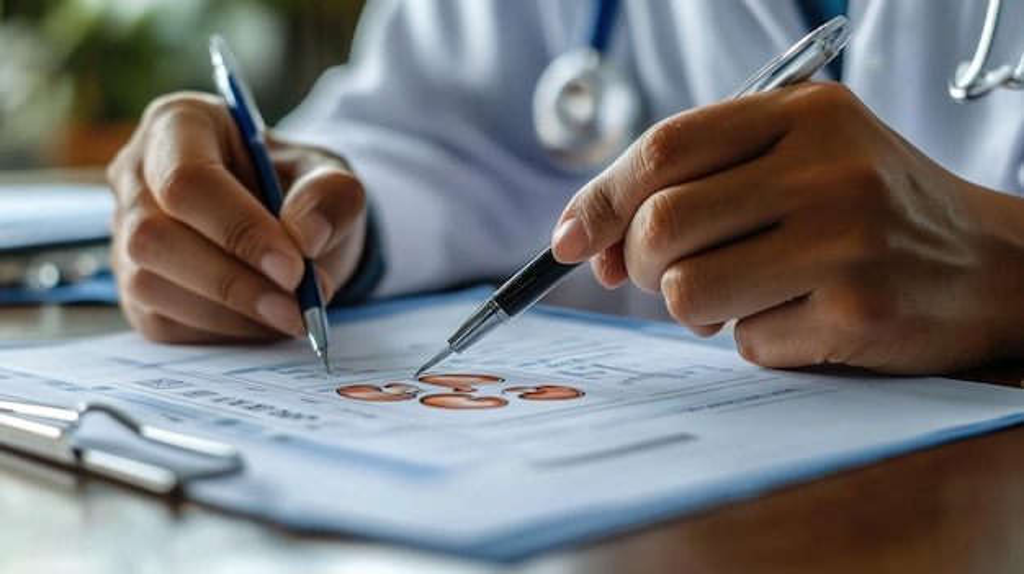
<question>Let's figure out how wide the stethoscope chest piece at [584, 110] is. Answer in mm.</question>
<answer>approximately 43 millimeters</answer>
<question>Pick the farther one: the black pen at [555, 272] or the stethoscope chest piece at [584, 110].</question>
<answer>the stethoscope chest piece</answer>
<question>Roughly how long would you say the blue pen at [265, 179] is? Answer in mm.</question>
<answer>approximately 114 millimeters</answer>
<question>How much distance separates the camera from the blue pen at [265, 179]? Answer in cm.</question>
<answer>approximately 66.6 centimeters</answer>
